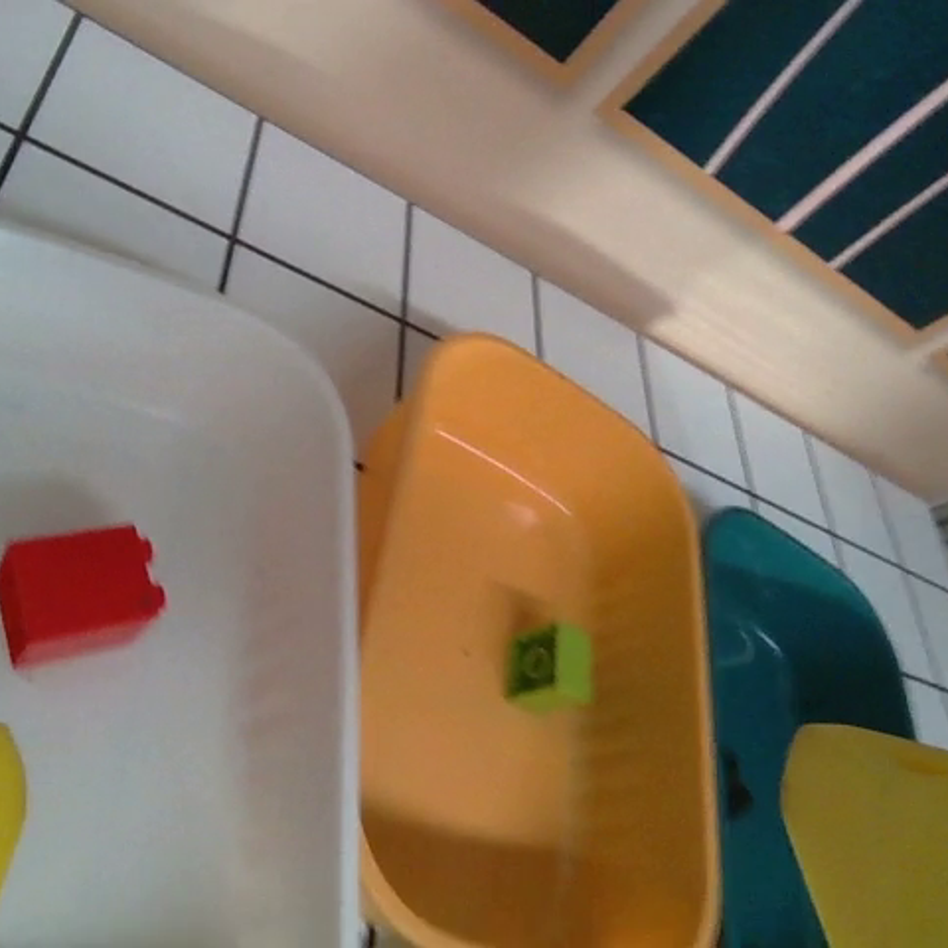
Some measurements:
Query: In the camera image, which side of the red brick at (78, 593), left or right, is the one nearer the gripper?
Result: right
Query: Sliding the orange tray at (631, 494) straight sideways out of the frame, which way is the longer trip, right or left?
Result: left
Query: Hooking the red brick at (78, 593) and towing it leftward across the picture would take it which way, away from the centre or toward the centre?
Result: away from the centre
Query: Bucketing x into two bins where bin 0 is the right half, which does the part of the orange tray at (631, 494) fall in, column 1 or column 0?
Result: column 0
